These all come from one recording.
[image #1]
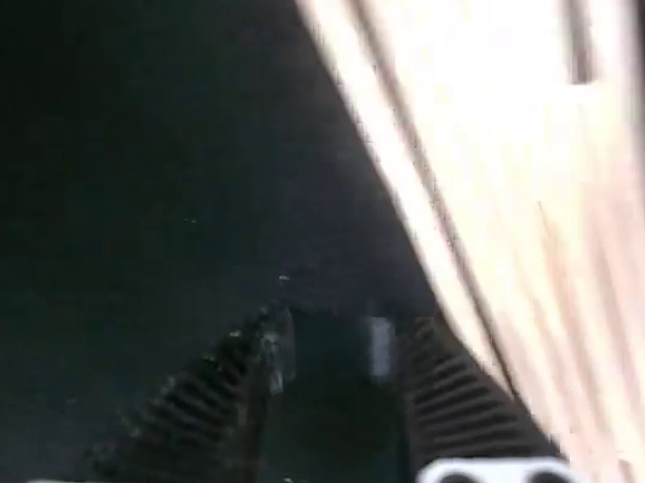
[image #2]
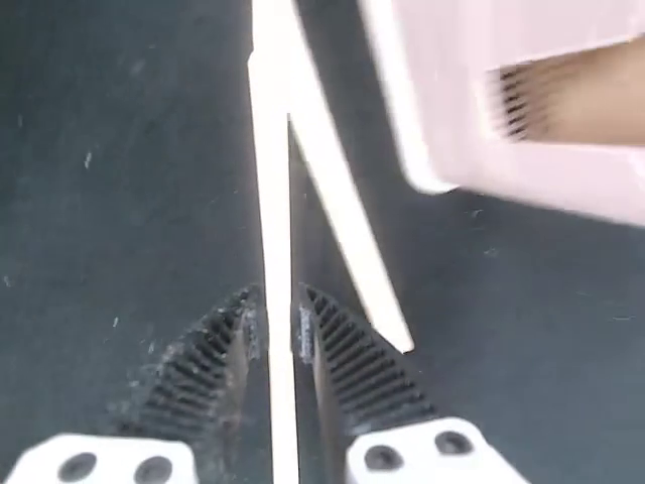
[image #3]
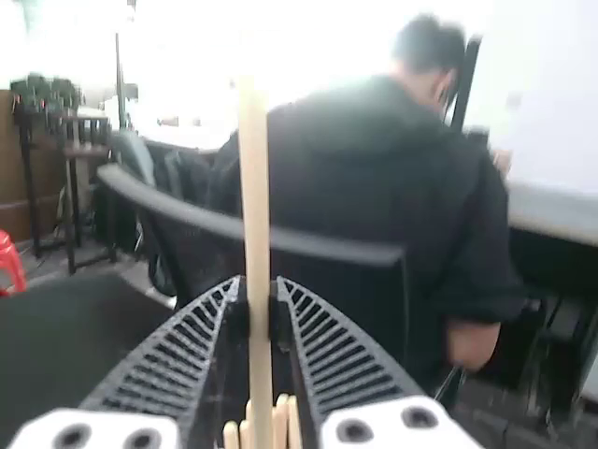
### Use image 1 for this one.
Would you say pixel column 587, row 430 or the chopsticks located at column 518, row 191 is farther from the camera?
Pixel column 587, row 430.

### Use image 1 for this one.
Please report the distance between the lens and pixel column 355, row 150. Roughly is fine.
11cm.

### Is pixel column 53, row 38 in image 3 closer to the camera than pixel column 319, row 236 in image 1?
No.

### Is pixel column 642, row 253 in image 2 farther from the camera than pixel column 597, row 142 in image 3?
No.

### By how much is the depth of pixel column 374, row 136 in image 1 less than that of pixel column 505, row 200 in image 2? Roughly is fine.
11cm.

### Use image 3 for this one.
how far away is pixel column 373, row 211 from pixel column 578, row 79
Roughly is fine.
145cm.

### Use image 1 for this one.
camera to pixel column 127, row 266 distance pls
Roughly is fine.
13cm.

